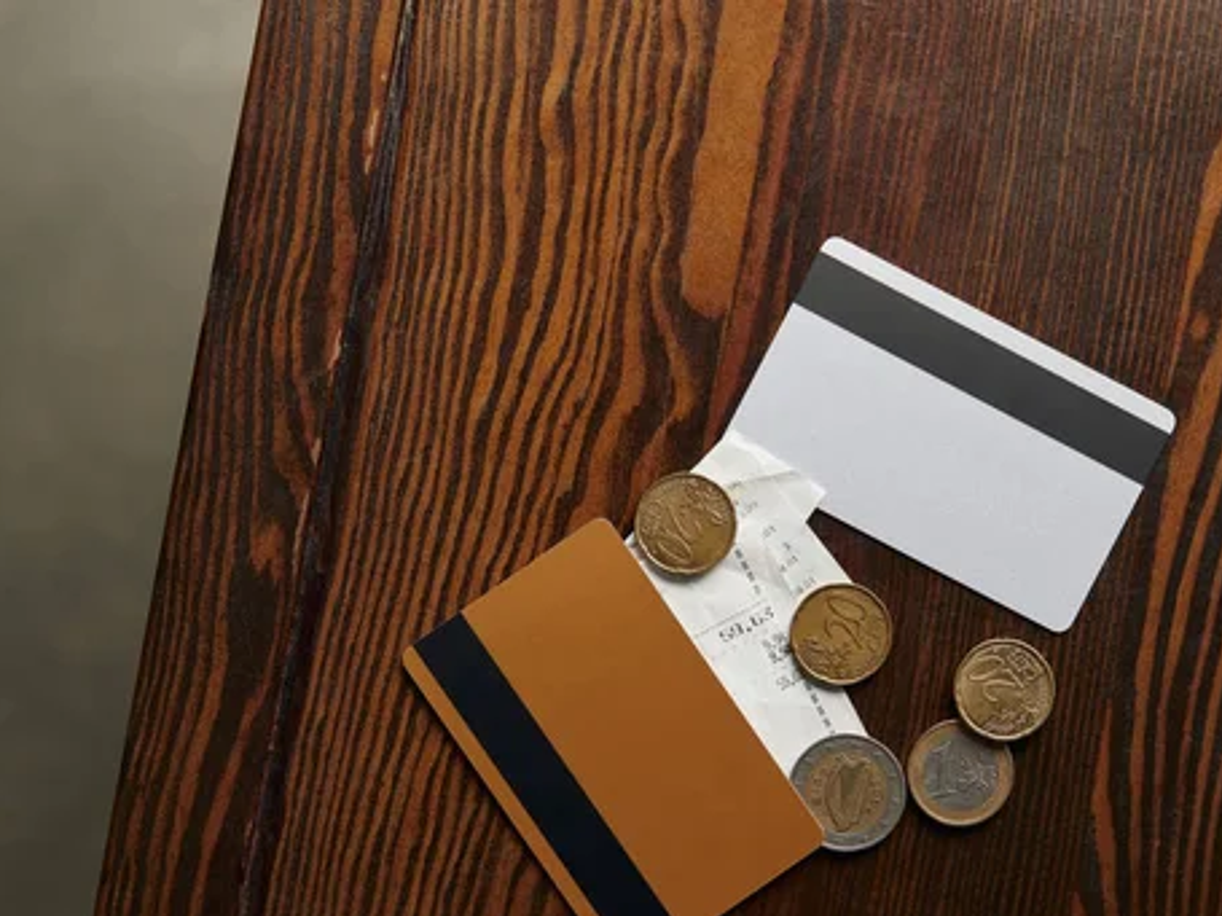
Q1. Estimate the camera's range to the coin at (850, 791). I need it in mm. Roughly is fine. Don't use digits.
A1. Four hundred twenty-three millimetres.

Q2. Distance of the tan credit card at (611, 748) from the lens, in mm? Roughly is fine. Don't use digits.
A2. Four hundred twenty-four millimetres.

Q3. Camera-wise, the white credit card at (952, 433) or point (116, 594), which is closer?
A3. The white credit card at (952, 433).

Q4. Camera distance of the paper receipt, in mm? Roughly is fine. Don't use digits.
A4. Four hundred twenty-six millimetres.

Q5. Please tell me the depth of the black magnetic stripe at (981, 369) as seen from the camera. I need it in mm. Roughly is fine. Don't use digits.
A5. Four hundred twenty-seven millimetres.

